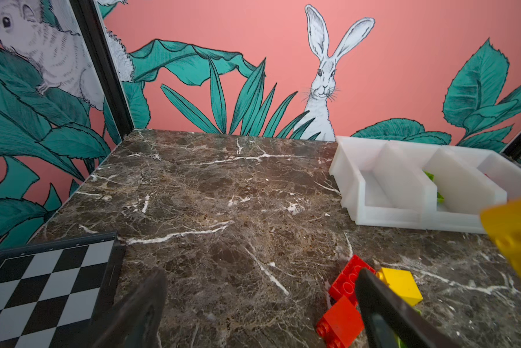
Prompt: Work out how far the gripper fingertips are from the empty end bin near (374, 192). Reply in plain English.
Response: Around 40.3 centimeters to the empty end bin.

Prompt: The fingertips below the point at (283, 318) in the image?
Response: No.

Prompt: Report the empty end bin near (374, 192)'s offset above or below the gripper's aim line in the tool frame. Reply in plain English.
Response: Shift 14.3 centimeters down.

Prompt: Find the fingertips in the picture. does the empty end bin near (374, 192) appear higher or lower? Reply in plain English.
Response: In the picture, the empty end bin near (374, 192) appears higher than the fingertips.

